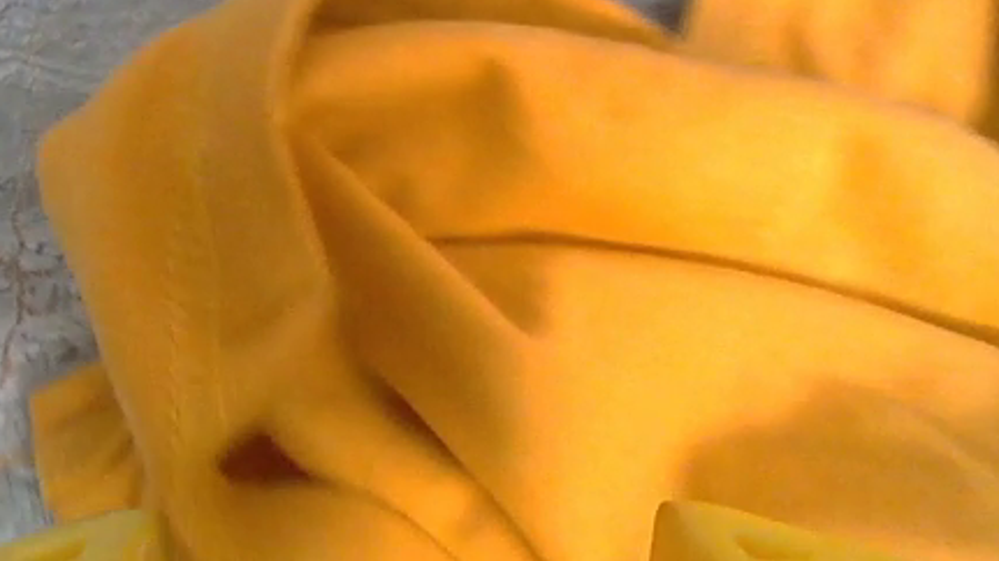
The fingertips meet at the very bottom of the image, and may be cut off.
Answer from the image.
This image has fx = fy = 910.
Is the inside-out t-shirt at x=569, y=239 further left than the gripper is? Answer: no
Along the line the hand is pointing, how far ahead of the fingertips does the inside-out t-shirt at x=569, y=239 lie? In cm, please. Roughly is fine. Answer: 5 centimeters
